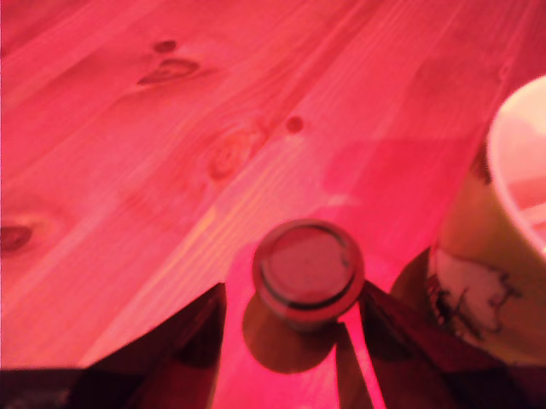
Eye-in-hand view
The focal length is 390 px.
[INFO] cup in view: True
[INFO] the table at (x=129, y=170) depth estimate: 8 inches
[INFO] depth reading for the point at (x=529, y=173): 5 inches
